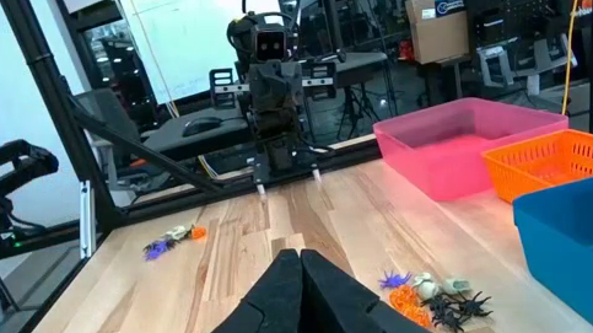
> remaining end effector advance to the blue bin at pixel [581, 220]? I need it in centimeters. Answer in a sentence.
The axial distance from the jaws to the blue bin at pixel [581, 220] is 23 cm.
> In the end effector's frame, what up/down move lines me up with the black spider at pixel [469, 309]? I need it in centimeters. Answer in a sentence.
The gripper's vertical error to the black spider at pixel [469, 309], expressed in its own frame, is 15 cm down.
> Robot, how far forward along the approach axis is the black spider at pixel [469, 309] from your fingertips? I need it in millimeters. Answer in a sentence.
The black spider at pixel [469, 309] lies ahead of the gripper tips, along the gripper axis, by 182 mm.
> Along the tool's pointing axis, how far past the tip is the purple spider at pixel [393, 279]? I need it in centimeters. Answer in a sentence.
Ignoring sideways offset, the purple spider at pixel [393, 279] is ahead of the fingertips along the approach axis by 25 cm.
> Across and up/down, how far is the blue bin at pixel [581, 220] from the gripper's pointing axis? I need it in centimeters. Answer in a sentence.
The in-plane displacement from the gripper axis to the blue bin at pixel [581, 220] amounts to 27 cm to the right and 9 cm down.
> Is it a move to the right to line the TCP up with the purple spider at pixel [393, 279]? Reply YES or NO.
YES.
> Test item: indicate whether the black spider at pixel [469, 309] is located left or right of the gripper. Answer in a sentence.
Relative to my fingers, the black spider at pixel [469, 309] is on my right.
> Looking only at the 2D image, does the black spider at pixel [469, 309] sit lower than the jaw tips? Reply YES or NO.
YES.
